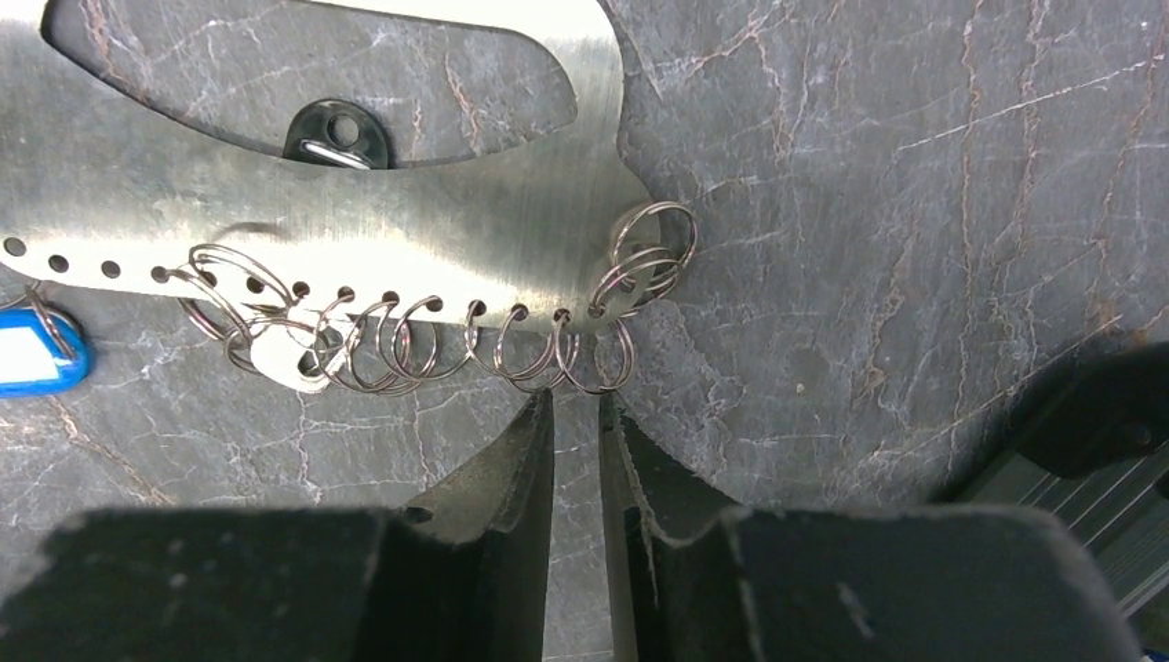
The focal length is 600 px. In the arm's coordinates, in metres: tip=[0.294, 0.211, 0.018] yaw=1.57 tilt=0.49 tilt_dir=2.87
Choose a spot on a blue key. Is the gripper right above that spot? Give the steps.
Blue key: at (42, 359)
Spot straight below the gripper: (569, 379)
Error right in the image ≈ -0.125 m
Error up in the image ≈ 0.014 m
Image right, in the arm's axes = (cos(yaw), sin(yaw)) = (cos(1.57), sin(1.57)) = (0.001, 1.000)
Image up, in the arm's axes = (-sin(yaw), cos(yaw)) = (-1.000, 0.001)
Move = error right × image right + error up × image up = -0.125 × (0.001, 1.000) + 0.014 × (-1.000, 0.001) = (-0.014, -0.125) m
New position = tip + move = (0.294, 0.211) + (-0.014, -0.125) = (0.280, 0.086) m
Length of the move = √((-0.014)² + (-0.125)²) = 0.126 m
Lined up (within 0.02 m)? 0.126 ≥ 0.02, so no
